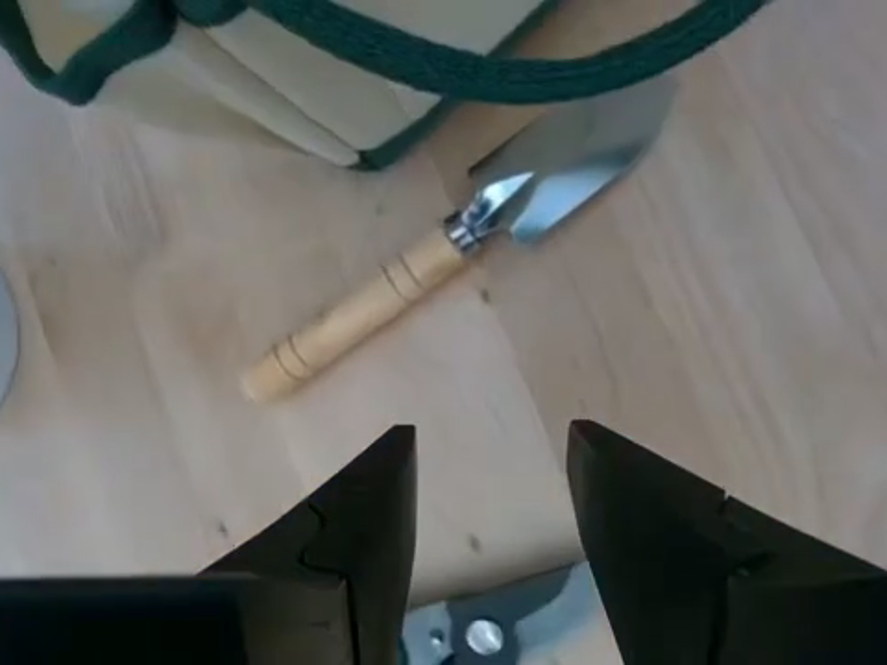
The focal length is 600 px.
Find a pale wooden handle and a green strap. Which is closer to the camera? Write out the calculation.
Pale wooden handle: pixel (429, 265), depth ≈ 20.5 cm
Green strap: pixel (453, 72), depth ≈ 10.7 cm
Depths: 10.7 < 20.5
Closer: green strap
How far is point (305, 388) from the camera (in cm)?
22.4
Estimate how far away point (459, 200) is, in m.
0.206
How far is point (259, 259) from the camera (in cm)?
23.0
